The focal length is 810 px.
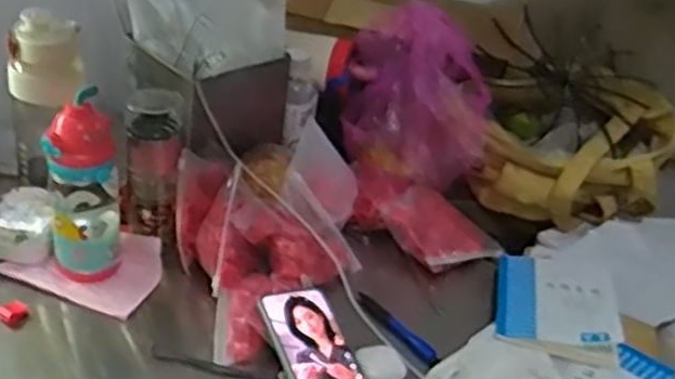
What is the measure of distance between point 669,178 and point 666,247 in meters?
0.288

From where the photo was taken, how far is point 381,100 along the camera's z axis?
3.628ft

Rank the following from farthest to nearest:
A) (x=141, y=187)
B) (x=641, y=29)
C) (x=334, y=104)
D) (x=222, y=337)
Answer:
(x=641, y=29), (x=334, y=104), (x=141, y=187), (x=222, y=337)

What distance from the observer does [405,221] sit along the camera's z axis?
99.5 centimetres

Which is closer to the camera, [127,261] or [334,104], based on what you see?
[127,261]

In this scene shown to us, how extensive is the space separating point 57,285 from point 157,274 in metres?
0.115

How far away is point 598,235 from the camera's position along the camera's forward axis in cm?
104.9

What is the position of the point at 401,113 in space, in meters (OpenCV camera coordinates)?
(0.082, -0.100, 1.095)

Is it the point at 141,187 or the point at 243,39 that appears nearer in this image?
the point at 141,187

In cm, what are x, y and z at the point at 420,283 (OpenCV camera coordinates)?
(9.8, 11.3, 98.7)

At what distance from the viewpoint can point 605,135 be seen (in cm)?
109.1

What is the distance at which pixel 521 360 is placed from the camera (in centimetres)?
84.7

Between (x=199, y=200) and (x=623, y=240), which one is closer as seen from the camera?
(x=199, y=200)

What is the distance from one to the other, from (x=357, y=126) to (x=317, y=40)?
12.9 cm

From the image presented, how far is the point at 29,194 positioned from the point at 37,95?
0.123 meters

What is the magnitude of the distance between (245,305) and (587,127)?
1.790 ft

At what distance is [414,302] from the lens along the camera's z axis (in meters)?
0.973

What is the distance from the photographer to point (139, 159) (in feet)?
2.913

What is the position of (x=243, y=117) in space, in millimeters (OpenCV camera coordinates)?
(-115, -87, 984)

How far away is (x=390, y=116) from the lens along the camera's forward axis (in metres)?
1.100

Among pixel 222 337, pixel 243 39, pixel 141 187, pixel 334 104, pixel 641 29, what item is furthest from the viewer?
pixel 641 29

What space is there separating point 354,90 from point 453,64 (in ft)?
0.430

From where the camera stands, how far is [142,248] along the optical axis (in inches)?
36.19
